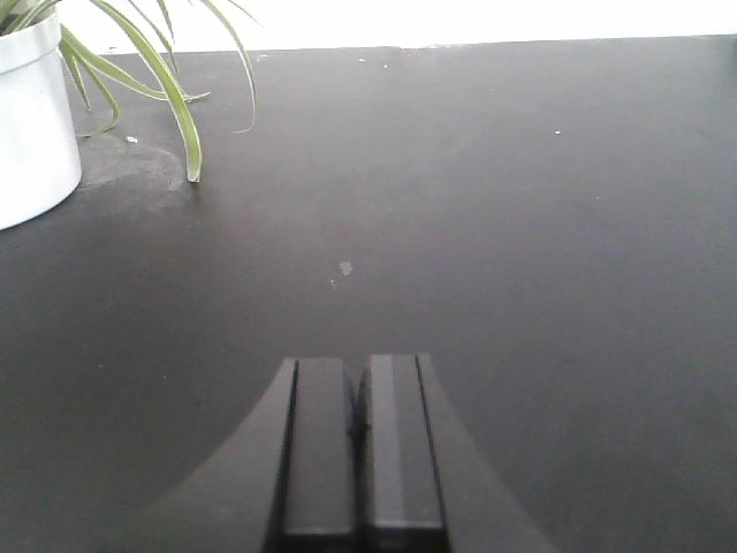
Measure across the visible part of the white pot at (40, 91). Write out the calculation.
Physical size ≈ 13.4 cm
Opposite edges: (40, 22), (40, 213)
Apparent size = 213 - 22 = 191 px
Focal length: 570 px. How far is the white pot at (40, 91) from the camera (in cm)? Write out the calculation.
Depth = focal length · physical size / apparent size = 570 · 13.4 / 191 = 40.0 cm
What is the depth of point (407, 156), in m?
0.49
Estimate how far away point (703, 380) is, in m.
0.28
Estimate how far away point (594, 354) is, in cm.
30.0
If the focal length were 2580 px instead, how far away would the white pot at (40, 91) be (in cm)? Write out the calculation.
Depth = focal length · physical size / apparent size = 2580 · 13.4 / 191 = 181.0 cm
